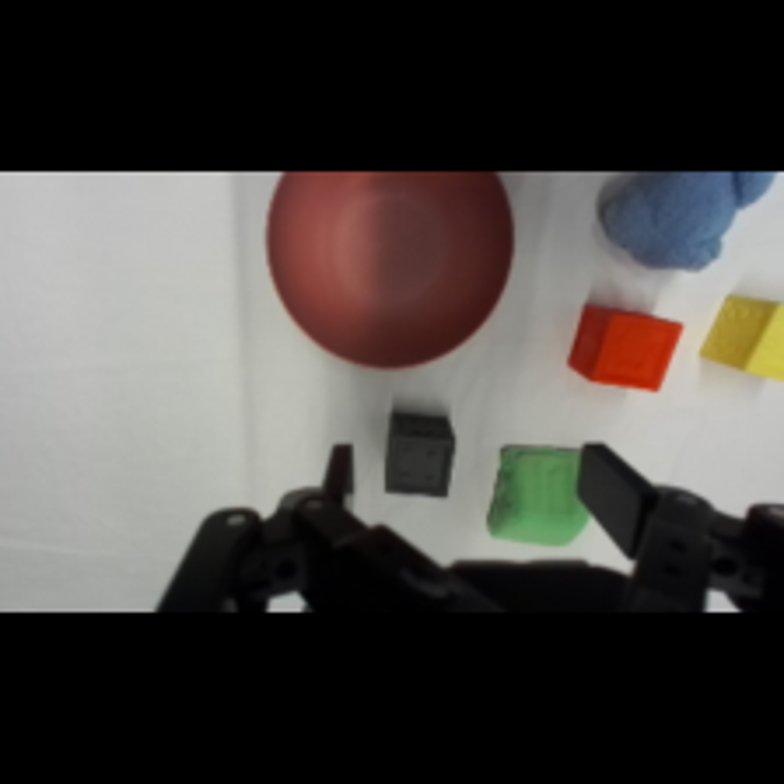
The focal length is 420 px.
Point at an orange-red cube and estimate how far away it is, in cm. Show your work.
Position in the image: (610, 348)
Opposite edges: (618, 384), (633, 311)
Size in pixels = √((633 - 618)² + (384 - 311)²) = 75 px
Physical size ≈ 5.7 cm
Distance = focal length × physical size / size in pixels = 420 × 5.7 / 75 = 31.9 cm
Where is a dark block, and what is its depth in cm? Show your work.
Position in the image: (421, 456)
Opposite edges: (417, 491), (424, 418)
Size in pixels = √((424 - 417)² + (491 - 418)²) = 73 px
Physical size ≈ 6.6 cm
Distance = focal length × physical size / size in pixels = 420 × 6.6 / 73 = 38.0 cm
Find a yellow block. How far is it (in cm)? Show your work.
Position in the image: (747, 334)
Opposite edges: (742, 368), (755, 303)
Size in pixels = √((755 - 742)² + (368 - 303)²) = 66 px
Physical size ≈ 5.3 cm
Distance = focal length × physical size / size in pixels = 420 × 5.3 / 66 = 33.7 cm
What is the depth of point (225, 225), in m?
0.356
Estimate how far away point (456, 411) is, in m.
0.405
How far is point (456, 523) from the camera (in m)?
0.445
